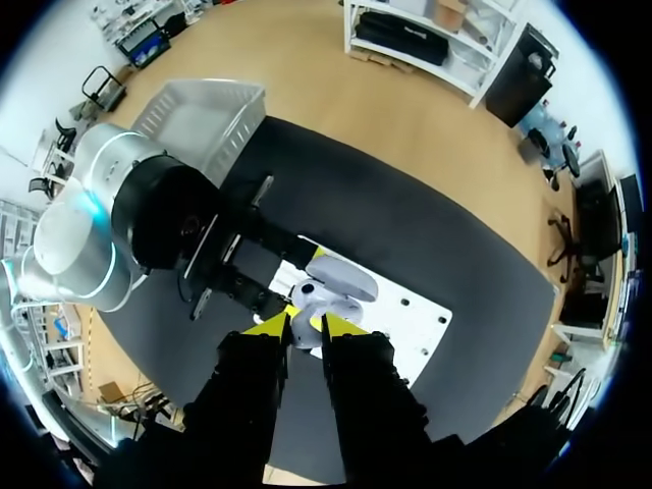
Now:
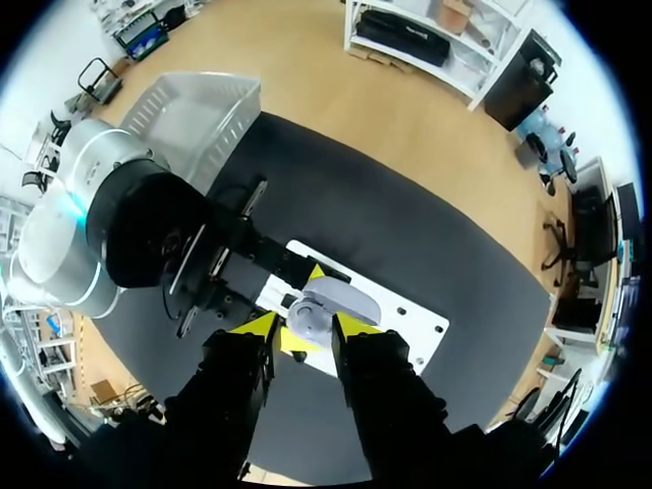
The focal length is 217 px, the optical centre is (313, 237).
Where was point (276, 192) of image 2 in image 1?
[283, 187]
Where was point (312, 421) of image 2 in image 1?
[320, 414]
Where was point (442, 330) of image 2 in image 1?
[446, 321]
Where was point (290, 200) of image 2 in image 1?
[297, 198]
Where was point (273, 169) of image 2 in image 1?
[279, 167]
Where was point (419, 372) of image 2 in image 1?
[424, 363]
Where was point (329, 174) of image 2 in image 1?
[333, 173]
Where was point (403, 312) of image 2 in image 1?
[407, 303]
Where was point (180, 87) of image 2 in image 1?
[187, 92]
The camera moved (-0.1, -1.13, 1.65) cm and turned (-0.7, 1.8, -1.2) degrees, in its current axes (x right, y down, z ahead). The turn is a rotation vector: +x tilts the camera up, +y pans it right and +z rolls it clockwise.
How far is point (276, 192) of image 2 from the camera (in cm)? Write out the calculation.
In image 1: (283, 187)
Lens distortion: small
Corrected for the turn = (283, 187) rotated by (0.7, -1.8, 1.2) degrees = (277, 183)
Parallax in y = 183 - 192 = -9 px, too small to triangulate
Depth ≈ 33.8 cm
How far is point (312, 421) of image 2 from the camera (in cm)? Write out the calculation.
In image 1: (320, 414)
Lens distortion: too large to triangulate
Depth ≈ 27.7 cm
